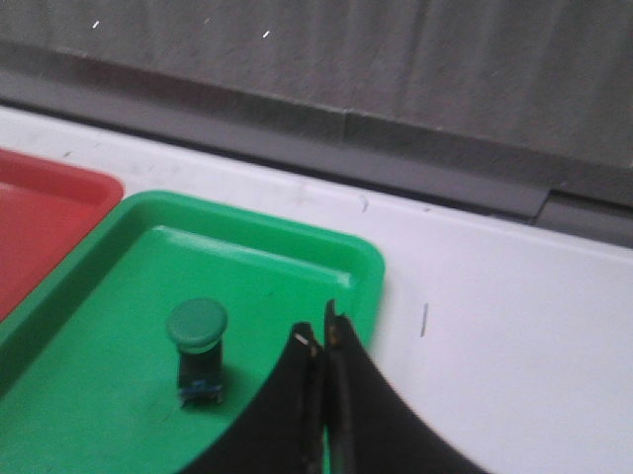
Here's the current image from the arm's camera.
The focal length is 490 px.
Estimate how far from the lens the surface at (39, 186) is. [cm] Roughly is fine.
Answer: It's about 51 centimetres away.
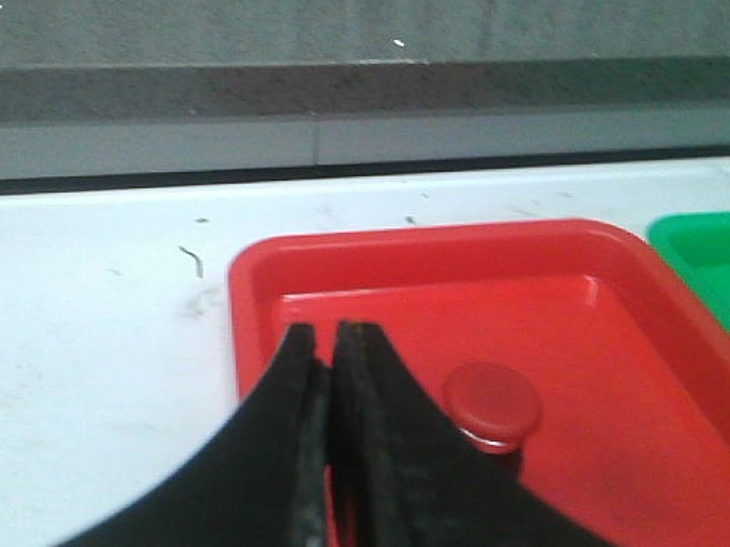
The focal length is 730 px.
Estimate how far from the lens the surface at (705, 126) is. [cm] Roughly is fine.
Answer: It's about 60 centimetres away.
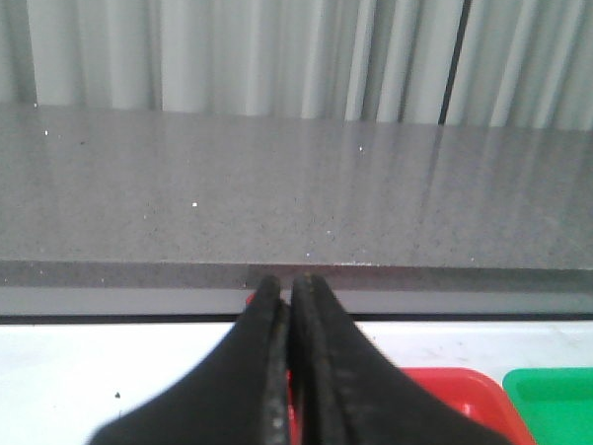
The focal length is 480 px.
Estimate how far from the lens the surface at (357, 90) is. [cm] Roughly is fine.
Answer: It's about 104 centimetres away.
